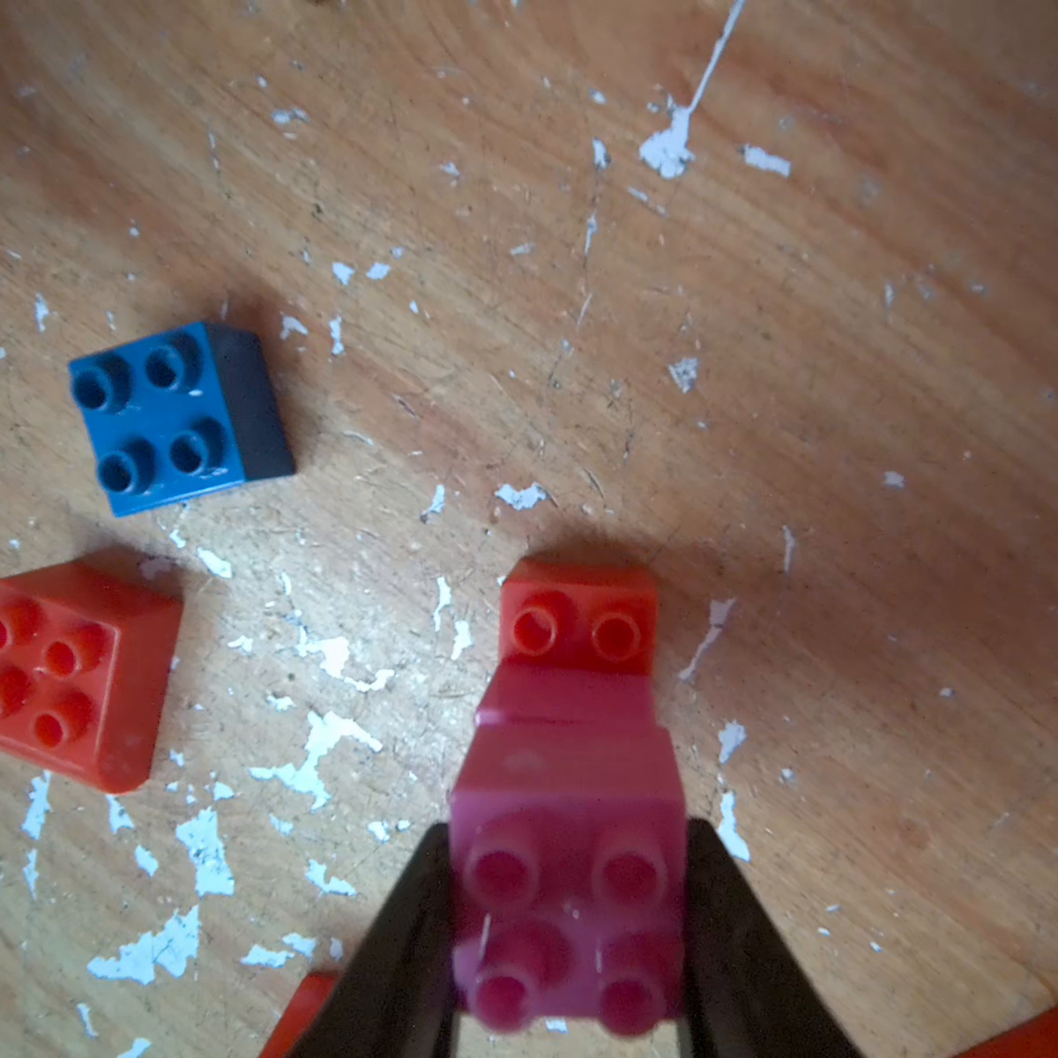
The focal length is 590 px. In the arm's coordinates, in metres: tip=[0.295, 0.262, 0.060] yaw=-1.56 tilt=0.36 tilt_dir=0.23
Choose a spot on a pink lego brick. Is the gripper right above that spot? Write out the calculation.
Pink lego brick: pixel (568, 914)
Going straight down, the gripper lands at: (574, 855)
Offset right in the picture ~ 0.001 m
Offset up in the picture ~ 0.008 m (measured in the arm's xy plane; from this camera angle, the point appears below the landing spot)
Picture right, in the arm's axes = (cos(yaw), sin(yaw)) = (cos(-1.56), sin(-1.56)) = (0.011, -1.000)
Picture up, in the arm's axes = (-sin(yaw), cos(yaw)) = (1.000, 0.011)
Move = offset right * picture right + offset up * picture up = 0.001 * (0.011, -1.000) + 0.008 * (1.000, 0.011) = (0.008, -0.001) m
Goal = tip + move = (0.295, 0.262) + (0.008, -0.001) = (0.303, 0.261) m
Distance to move = sqrt(0.008**2 + (-0.001)**2) = 0.008 m
Lined up (within 0.02 m)? 0.008 < 0.02, so yes
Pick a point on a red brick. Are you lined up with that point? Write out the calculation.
Red brick: pixel (577, 623)
Going straight down, the gripper lands at: (574, 855)
Offset right in the picture ~ -0.002 m
Offset up in the picture ~ 0.029 m
Picture right, in the arm's axes = (cos(yaw), sin(yaw)) = (cos(-1.56), sin(-1.56)) = (0.011, -1.000)
Picture up, in the arm's axes = (-sin(yaw), cos(yaw)) = (1.000, 0.011)
Move = offset right * picture right + offset up * picture up = -0.002 * (0.011, -1.000) + 0.029 * (1.000, 0.011) = (0.029, 0.002) m
Goal = tip + move = (0.295, 0.262) + (0.029, 0.002) = (0.324, 0.264) m
Distance to move = sqrt(0.029**2 + 0.002**2) = 0.029 m
Lined up (within 0.02 m)? 0.029 >= 0.02, so no
